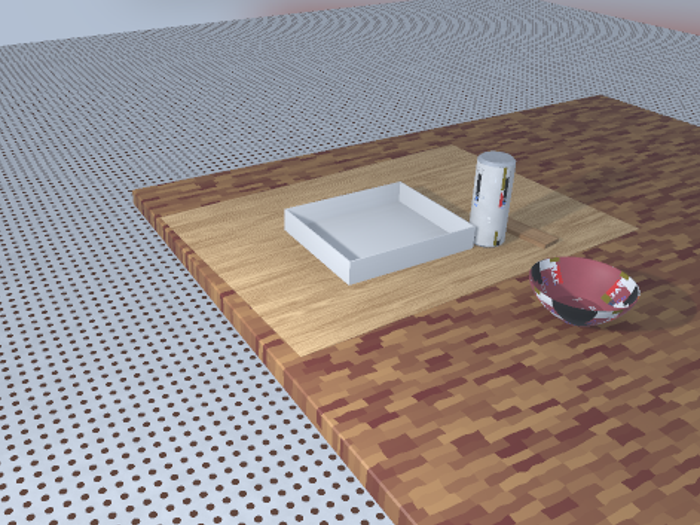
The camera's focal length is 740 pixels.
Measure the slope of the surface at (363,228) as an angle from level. 0°
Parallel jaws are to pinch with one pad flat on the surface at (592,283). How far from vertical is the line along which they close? 49°
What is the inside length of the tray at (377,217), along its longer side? 21.2 cm
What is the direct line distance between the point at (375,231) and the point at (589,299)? 32.1 cm
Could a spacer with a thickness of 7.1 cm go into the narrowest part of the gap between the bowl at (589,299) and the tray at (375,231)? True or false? true
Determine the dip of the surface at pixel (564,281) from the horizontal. 47°
